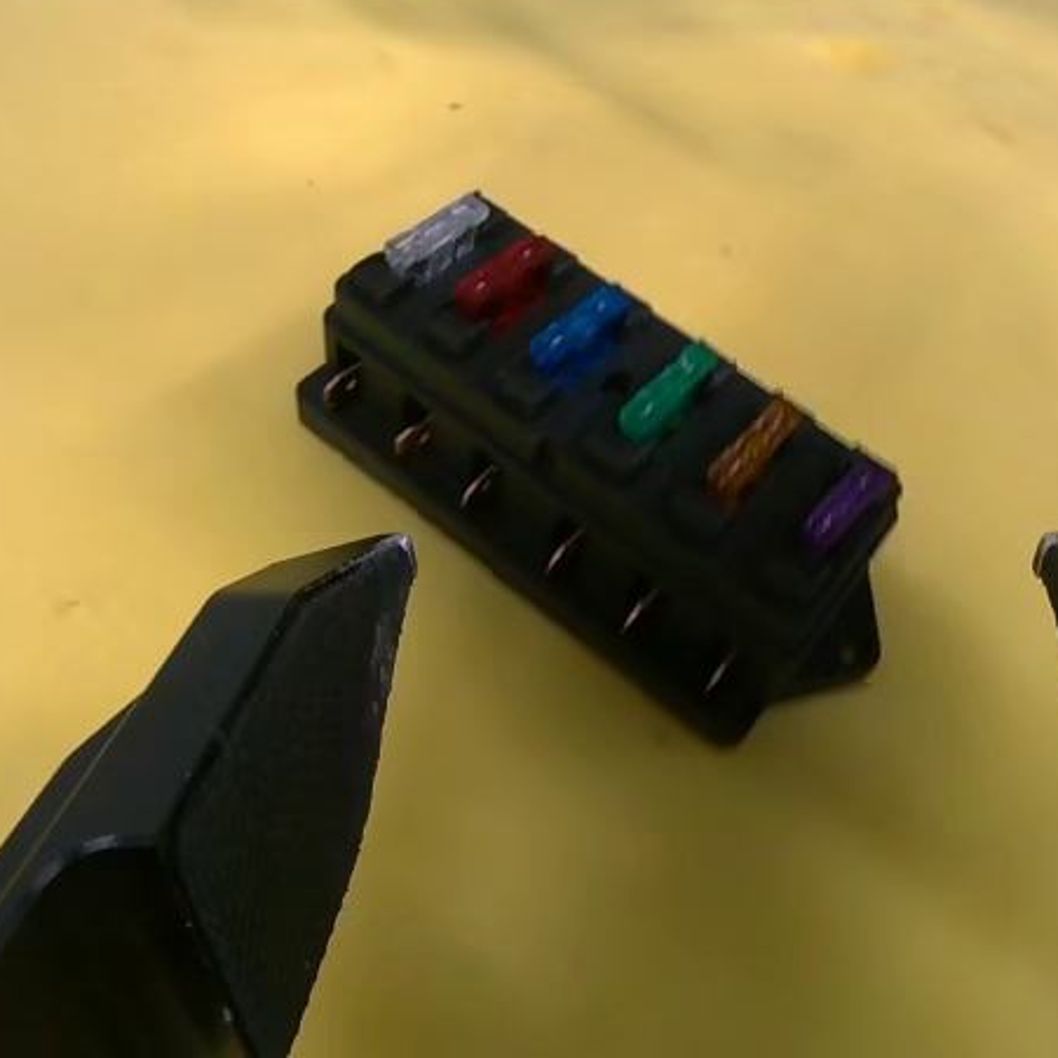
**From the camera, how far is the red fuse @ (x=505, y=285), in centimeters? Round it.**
Around 15 centimeters.

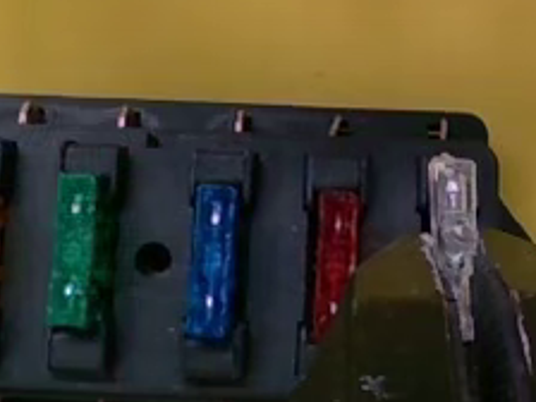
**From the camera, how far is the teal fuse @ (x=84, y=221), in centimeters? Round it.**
Around 12 centimeters.

